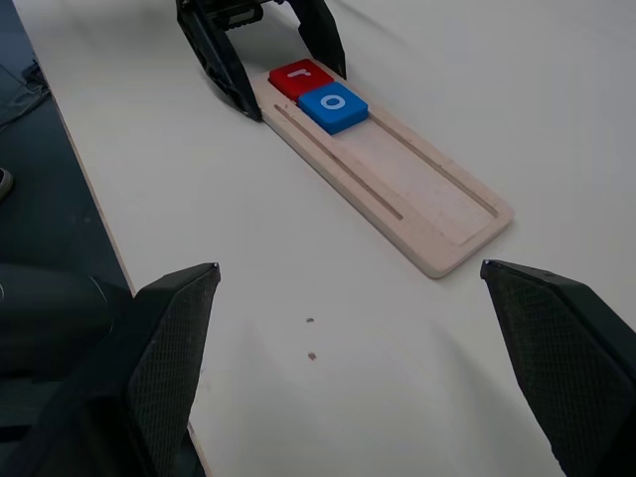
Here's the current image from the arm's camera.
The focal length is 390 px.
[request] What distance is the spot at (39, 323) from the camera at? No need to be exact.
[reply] 306 millimetres
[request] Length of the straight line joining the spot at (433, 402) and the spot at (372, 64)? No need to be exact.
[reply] 222 millimetres
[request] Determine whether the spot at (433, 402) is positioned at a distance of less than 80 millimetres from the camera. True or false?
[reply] false
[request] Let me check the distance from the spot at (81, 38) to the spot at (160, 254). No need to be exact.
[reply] 218 millimetres
